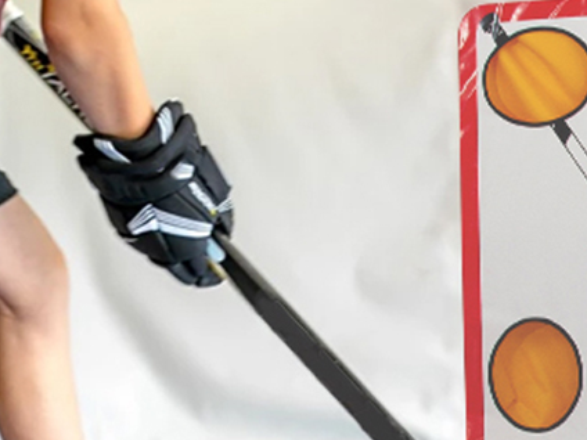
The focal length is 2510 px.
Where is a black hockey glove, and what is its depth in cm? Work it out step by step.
Position in the image: (162, 193)
Edge pixels: (132, 141), (218, 282)
Apparent span = sqrt((218 - 132)**2 + (282 - 141)**2) = 165 px
Actual span ~ 16.8 cm
Depth = focal length * actual span / apparent span = 2510 * 16.8 / 165 = 255.6 cm
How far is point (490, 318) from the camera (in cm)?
261.8
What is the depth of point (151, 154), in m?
2.518
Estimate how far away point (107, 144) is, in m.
2.521
